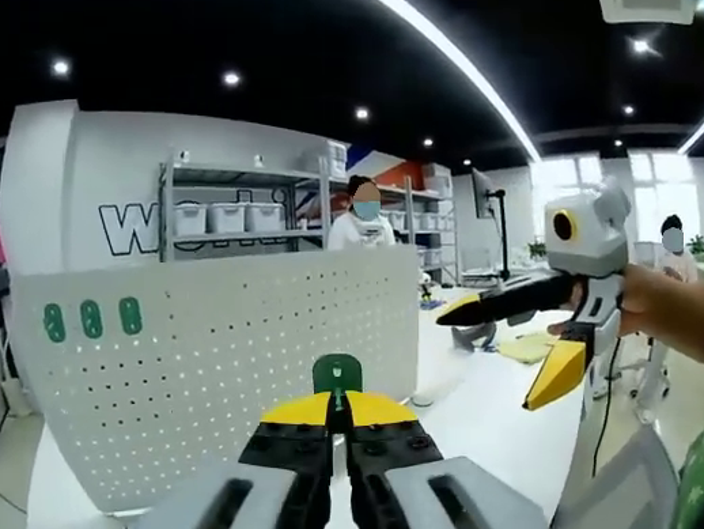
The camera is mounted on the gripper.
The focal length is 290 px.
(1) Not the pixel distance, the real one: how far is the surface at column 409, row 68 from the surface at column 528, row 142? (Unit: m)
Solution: 2.36 m
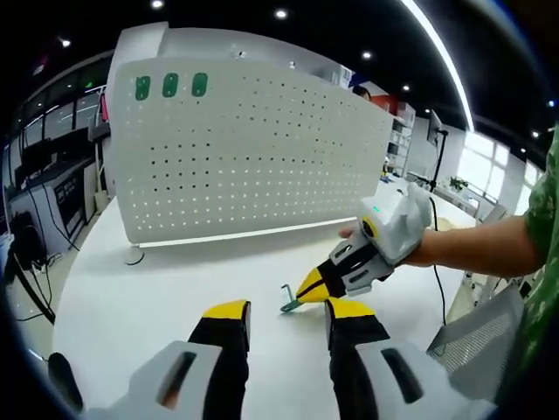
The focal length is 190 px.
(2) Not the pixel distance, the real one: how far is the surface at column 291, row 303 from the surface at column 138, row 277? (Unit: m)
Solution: 0.27 m
